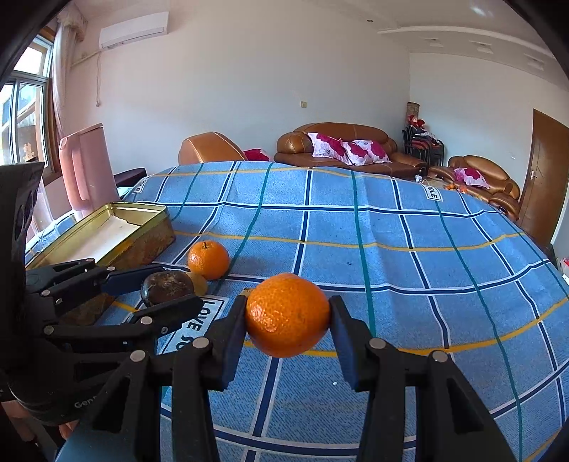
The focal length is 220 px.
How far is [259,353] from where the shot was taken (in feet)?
0.51

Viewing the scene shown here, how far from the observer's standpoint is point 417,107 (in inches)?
119.37

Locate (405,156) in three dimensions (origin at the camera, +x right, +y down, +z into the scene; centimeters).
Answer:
(183.1, -135.8, 281.0)

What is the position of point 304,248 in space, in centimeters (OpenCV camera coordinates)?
(2.2, 0.5, 27.4)

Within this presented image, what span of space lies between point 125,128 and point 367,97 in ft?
11.19

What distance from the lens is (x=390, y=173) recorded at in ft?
7.65

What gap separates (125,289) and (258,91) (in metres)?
2.71

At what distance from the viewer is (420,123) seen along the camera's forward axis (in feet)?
9.51

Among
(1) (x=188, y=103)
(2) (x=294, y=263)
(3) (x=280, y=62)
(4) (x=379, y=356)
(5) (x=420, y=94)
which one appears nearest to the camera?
(4) (x=379, y=356)

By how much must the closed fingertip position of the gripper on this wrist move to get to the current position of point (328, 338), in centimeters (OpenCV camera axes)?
(3.3, 4.1, 3.8)

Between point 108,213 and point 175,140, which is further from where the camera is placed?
point 175,140

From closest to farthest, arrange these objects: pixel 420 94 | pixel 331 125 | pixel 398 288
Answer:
pixel 398 288 < pixel 331 125 < pixel 420 94

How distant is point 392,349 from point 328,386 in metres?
0.09

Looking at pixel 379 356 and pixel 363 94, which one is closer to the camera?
pixel 379 356

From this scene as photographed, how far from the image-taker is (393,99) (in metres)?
2.94

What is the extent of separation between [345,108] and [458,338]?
3.37 m

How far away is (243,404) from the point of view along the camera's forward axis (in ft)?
0.39

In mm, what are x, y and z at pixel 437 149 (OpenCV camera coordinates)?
(2581, -1630, 2817)

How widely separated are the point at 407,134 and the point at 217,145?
342.2 centimetres

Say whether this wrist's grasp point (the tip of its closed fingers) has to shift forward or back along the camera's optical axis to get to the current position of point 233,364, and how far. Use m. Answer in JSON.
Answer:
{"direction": "back", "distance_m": 0.052}

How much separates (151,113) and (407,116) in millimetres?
4274

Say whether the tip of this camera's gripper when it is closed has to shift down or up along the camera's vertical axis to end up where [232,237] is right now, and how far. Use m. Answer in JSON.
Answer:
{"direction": "up", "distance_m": 0.046}

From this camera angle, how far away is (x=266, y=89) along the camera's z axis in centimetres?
212.9

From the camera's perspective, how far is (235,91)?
78.28 inches

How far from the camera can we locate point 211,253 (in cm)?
21.6

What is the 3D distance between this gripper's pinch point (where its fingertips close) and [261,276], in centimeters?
10.8

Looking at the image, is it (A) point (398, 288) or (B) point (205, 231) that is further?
(B) point (205, 231)
